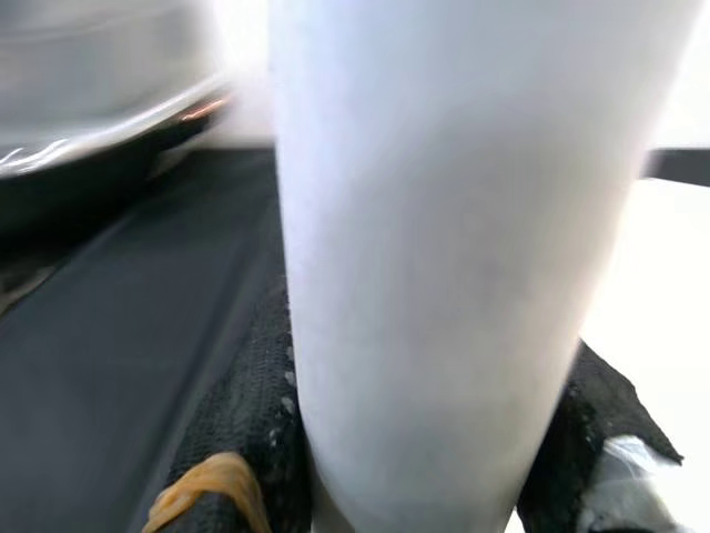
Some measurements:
Which of the spot at (144, 459) and the spot at (611, 177) is at the greater distance from the camera?

spot at (144, 459)

